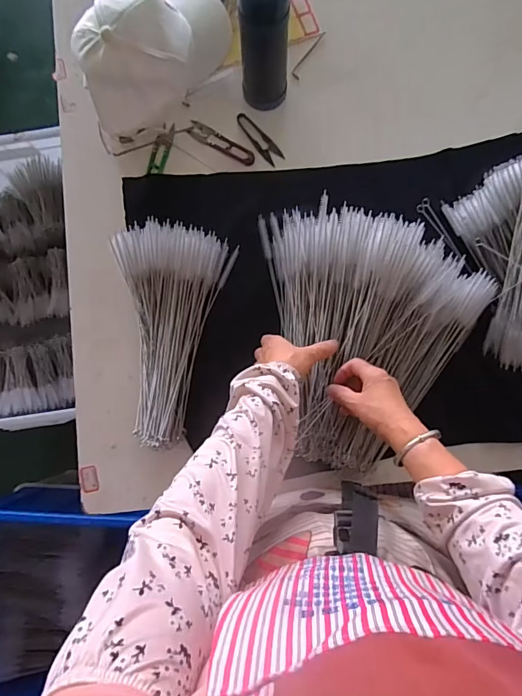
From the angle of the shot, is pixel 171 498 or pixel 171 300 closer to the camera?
pixel 171 498

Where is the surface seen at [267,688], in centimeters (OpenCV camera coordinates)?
(0.3, 15.2, 19.2)

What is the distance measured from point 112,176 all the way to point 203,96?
193 millimetres

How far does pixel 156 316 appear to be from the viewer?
61.9cm

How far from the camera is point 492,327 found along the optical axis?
0.611m

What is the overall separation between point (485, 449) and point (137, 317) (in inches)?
21.33

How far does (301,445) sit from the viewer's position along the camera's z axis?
589 mm

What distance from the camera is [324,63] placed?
69.5 cm

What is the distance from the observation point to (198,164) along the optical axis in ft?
2.203

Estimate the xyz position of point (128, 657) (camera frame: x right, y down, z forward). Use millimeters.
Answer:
(-69, 162, 224)

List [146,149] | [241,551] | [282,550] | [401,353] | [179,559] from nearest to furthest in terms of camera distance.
[179,559] < [241,551] < [282,550] < [401,353] < [146,149]

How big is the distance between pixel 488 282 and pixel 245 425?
1.287 ft

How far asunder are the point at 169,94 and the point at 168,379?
421 millimetres

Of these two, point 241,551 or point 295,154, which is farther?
point 295,154

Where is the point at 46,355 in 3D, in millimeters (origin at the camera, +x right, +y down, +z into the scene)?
(-486, 16, 972)

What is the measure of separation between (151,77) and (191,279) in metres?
0.288

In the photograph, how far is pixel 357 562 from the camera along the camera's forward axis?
32.8 centimetres

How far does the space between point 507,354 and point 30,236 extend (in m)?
1.002

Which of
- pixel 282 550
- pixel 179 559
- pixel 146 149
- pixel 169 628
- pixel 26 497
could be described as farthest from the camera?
pixel 26 497

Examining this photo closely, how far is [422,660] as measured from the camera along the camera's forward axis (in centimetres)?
22.2

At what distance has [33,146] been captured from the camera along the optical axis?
2.976ft

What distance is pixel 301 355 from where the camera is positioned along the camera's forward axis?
51.7cm

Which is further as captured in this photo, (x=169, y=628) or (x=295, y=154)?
(x=295, y=154)
